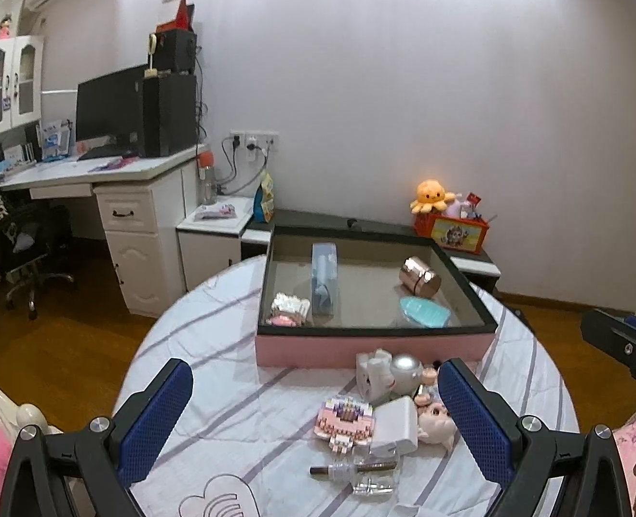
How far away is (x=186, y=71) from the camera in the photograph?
1.06 m

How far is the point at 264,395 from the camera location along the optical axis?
0.27 m

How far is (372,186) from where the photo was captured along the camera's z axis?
4.699 feet

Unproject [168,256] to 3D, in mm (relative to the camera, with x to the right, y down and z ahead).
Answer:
(-639, -14, 1156)

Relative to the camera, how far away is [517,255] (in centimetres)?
153.1

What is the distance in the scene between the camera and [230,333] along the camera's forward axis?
1.101 feet

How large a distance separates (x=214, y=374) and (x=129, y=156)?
1285 mm

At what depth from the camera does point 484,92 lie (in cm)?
113.0

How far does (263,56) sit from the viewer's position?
1.15 meters

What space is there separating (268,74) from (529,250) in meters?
1.76

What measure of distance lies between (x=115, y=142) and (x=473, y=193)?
196.6 centimetres

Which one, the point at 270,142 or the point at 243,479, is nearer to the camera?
the point at 243,479

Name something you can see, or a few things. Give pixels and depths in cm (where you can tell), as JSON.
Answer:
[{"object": "glass bottle", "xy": [358, 476]}, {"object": "pink box", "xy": [368, 348], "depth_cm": 29.6}, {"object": "pink block model", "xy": [347, 420], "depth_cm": 23.3}, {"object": "white charger", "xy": [397, 428], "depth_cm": 21.4}, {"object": "teal case", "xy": [425, 311], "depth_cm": 34.7}, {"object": "blue clear box", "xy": [324, 278]}]

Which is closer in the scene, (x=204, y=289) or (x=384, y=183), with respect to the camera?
(x=204, y=289)

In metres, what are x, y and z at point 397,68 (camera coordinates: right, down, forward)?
(0.369, -0.885, 1.137)

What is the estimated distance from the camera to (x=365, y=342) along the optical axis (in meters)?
0.29

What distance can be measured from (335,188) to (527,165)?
42.73 inches

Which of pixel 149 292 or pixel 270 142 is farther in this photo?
pixel 270 142
